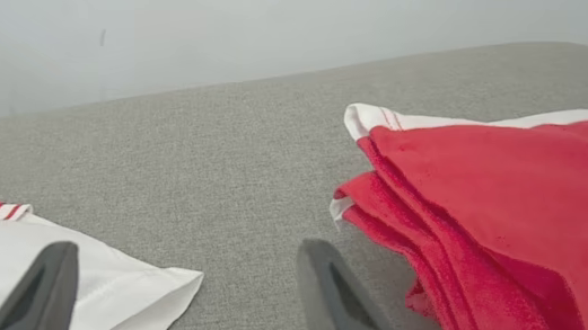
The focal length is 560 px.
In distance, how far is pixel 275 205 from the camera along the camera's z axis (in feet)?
0.93

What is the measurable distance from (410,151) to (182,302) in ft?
0.36

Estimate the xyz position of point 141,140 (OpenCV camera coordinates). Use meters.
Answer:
(-0.098, -0.017, 0.348)

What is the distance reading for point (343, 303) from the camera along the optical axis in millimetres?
92

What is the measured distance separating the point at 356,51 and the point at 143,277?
423 millimetres

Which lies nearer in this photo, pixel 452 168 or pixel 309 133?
pixel 452 168

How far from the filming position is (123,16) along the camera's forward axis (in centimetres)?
52.4

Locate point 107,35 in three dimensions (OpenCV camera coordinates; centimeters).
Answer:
(-18.3, -12.9, 53.1)

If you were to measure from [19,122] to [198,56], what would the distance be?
0.694 ft

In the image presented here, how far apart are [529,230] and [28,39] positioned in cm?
49.0

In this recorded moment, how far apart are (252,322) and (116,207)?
0.11 m

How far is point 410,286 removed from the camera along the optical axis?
9.59 inches

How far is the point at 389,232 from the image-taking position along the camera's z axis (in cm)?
19.5

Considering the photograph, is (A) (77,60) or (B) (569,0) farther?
(B) (569,0)

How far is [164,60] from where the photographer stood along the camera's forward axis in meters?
0.56

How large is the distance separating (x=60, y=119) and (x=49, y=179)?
0.10 meters

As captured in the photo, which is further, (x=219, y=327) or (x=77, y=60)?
(x=77, y=60)

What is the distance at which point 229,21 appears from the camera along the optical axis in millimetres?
548

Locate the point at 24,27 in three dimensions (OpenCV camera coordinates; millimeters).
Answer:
(-262, -136, 511)

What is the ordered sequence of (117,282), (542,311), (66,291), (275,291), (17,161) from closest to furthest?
1. (66,291)
2. (542,311)
3. (117,282)
4. (275,291)
5. (17,161)

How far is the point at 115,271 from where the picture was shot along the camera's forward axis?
0.721ft

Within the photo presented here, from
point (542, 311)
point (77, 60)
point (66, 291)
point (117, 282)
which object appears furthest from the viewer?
point (77, 60)

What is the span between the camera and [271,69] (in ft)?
1.91
